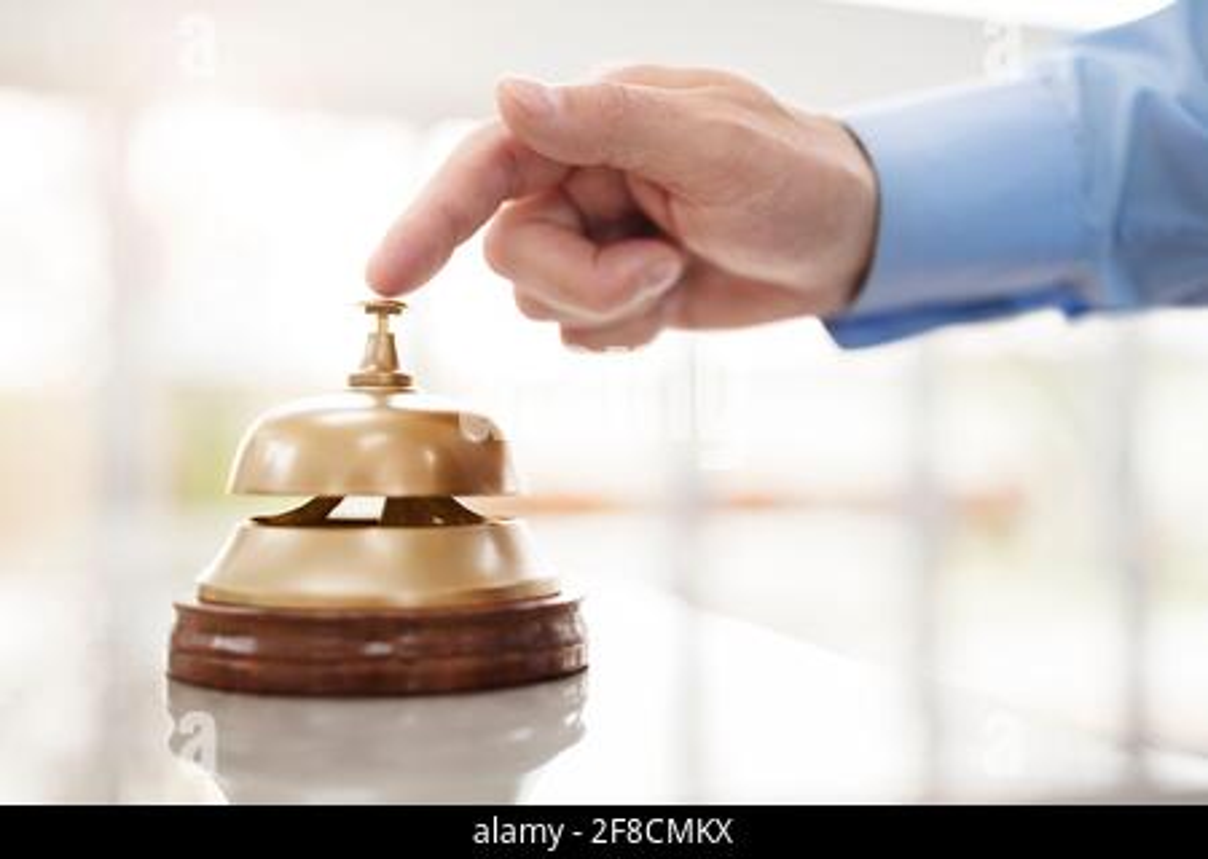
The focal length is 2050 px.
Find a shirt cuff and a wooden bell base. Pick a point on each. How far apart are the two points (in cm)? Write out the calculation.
Shirt cuff: pixel (970, 210), depth ≈ 56.6 cm
Wooden bell base: pixel (377, 650), depth ≈ 42.4 cm
Offset in the image plane ≈ 18.2 cm
Depth offset = 56.6 − 42.4 = 14.2 cm
Straight-line distance = √(offset in the image plane² + depth offset²) = √(18.2² + 14.2²) = 23.1 cm
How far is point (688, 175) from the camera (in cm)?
49.1
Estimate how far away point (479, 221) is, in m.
0.523
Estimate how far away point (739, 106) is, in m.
0.496
